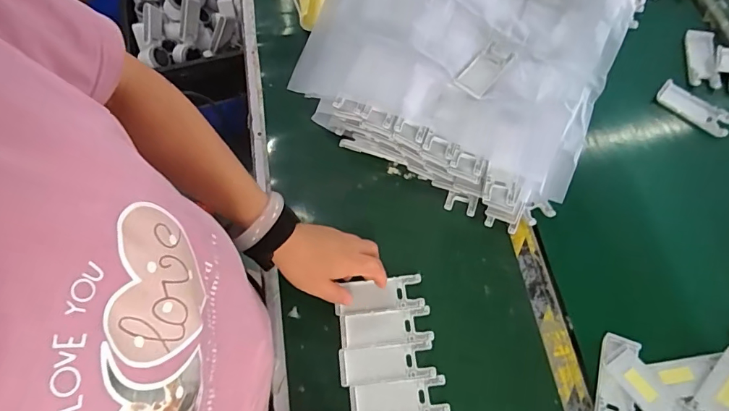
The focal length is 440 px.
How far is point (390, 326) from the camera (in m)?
0.509
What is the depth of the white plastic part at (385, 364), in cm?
49.5
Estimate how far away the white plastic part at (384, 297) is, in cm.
53.0
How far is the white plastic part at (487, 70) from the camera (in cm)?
56.6
